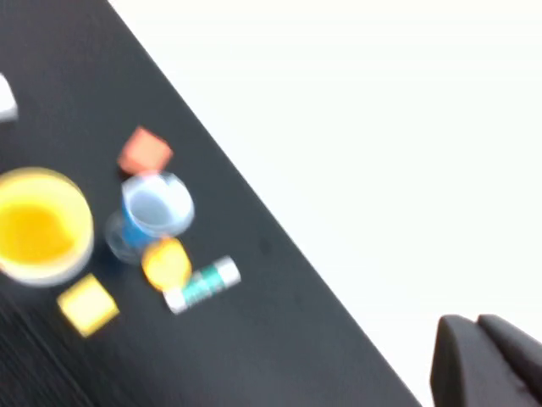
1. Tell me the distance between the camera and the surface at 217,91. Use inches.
26.0
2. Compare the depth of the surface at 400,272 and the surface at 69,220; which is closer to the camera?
surface at 69,220
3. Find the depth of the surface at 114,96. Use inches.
23.4
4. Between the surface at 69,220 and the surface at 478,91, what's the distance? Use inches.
18.7
